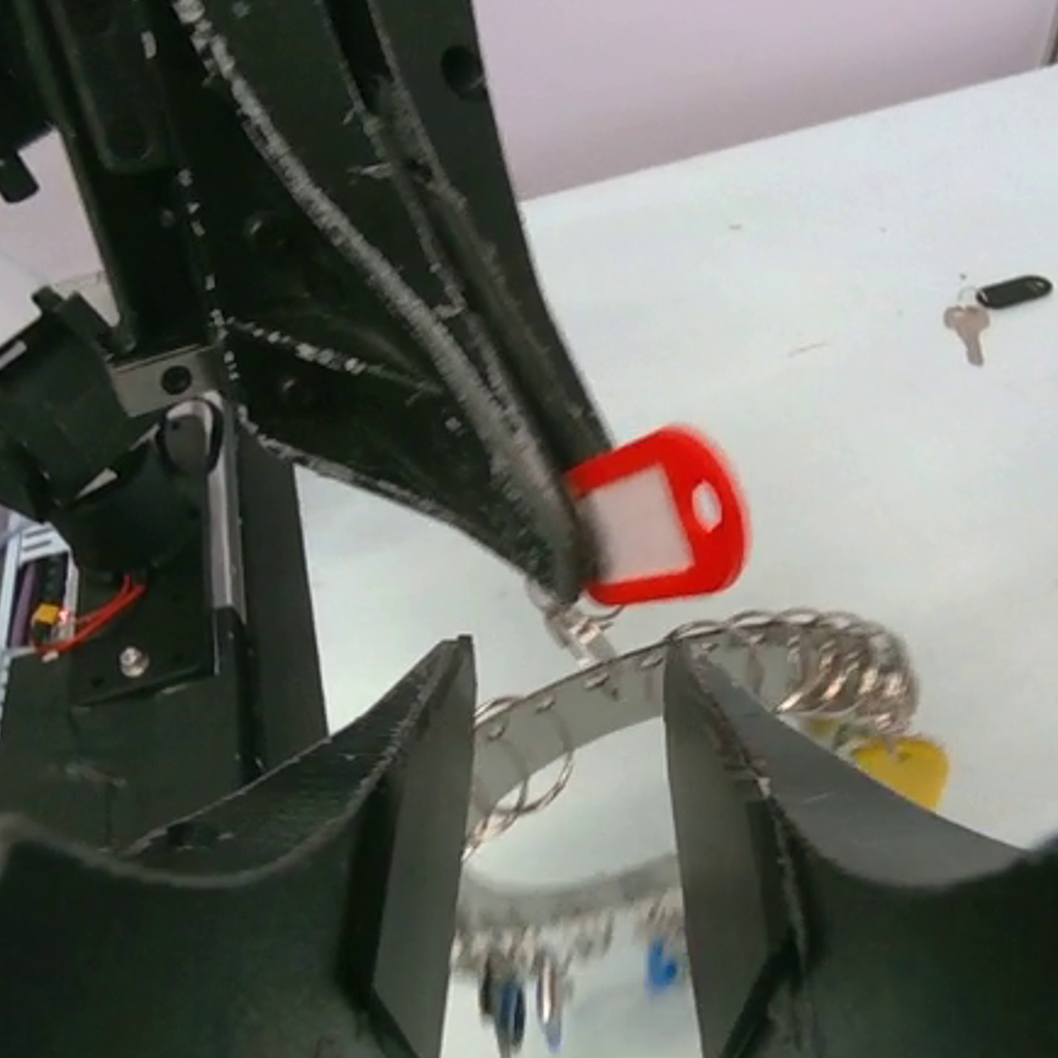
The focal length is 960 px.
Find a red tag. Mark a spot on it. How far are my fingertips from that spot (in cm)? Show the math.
Where the fingertips would meet: at (568, 659), depth ~ 14.9 cm
Red tag: at (659, 498), depth ~ 12.5 cm
Forward = object depth - fingertip depth = 12.5 - 14.9 = -2.4 cm
Right of the fingertips ~ 1.2 cm
Down from the fingertips ~ -2.4 cm
Straight-line distance = sqrt(forward**2 + right**2 + down**2) = sqrt((-2.4)**2 + 1.2**2 + (-2.4)**2) = 3.6 cm
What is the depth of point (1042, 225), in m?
0.624
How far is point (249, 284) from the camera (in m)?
0.168
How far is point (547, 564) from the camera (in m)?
0.147
